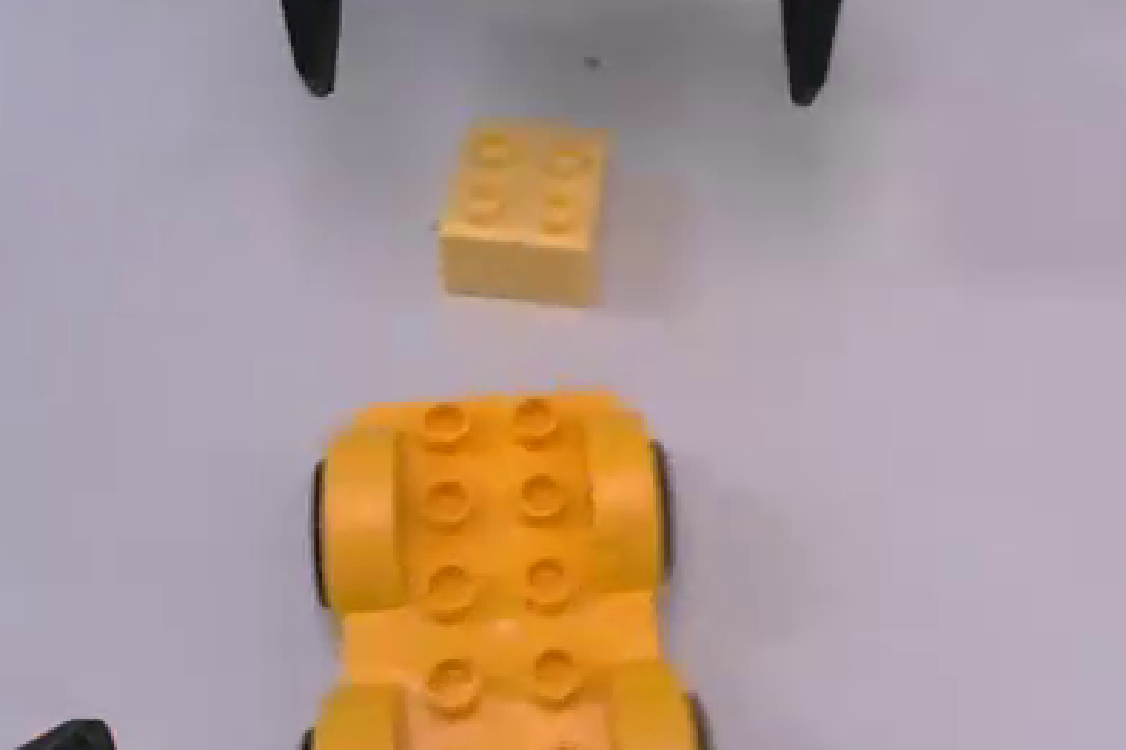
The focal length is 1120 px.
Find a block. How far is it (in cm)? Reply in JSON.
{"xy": [523, 221], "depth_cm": 23.4}
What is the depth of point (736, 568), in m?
0.214
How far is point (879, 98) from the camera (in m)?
0.299
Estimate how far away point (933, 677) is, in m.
0.205
